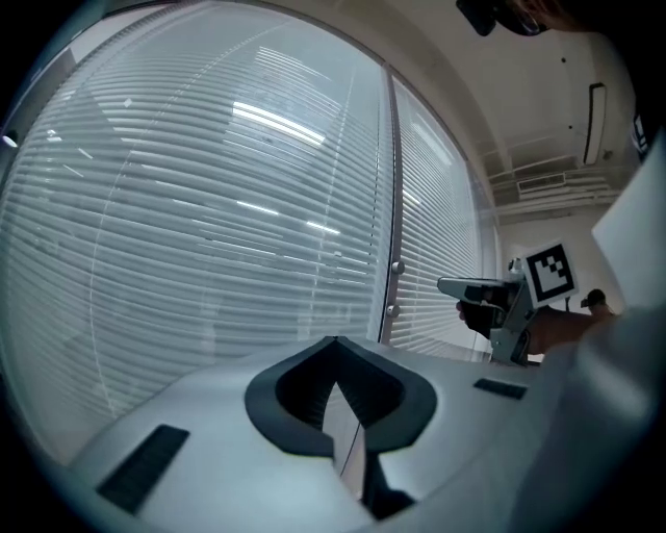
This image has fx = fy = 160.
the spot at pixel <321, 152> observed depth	270 mm
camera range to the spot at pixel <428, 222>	453 mm
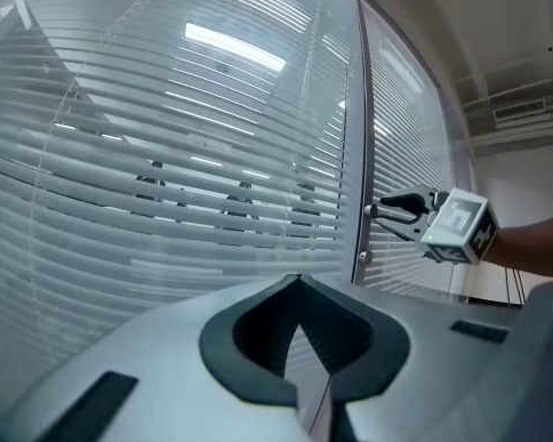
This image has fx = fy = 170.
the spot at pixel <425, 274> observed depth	530 mm
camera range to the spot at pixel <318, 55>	268 mm
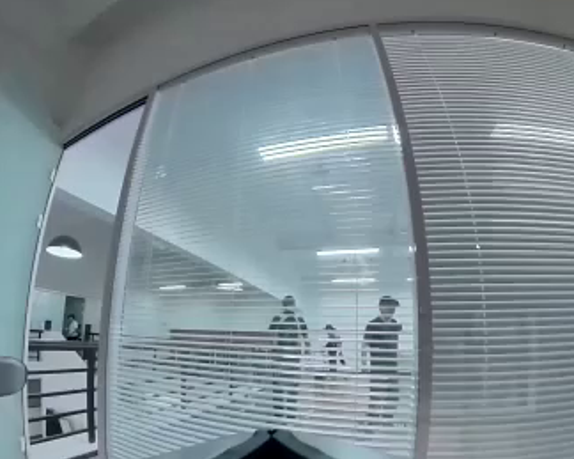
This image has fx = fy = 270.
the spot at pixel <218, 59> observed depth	1144 mm
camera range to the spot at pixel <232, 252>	779 mm
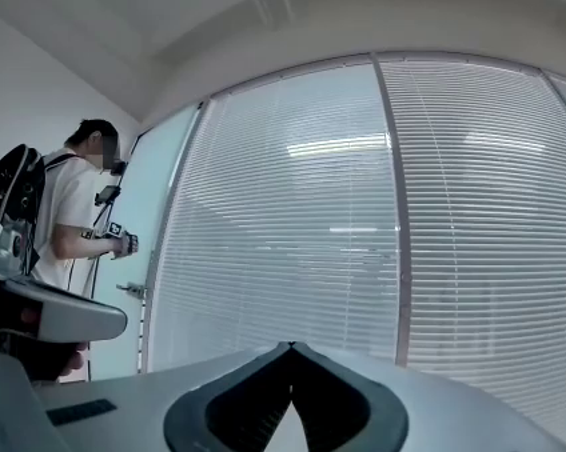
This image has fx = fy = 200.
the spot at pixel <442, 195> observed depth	522 mm
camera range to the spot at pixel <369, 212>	601 mm
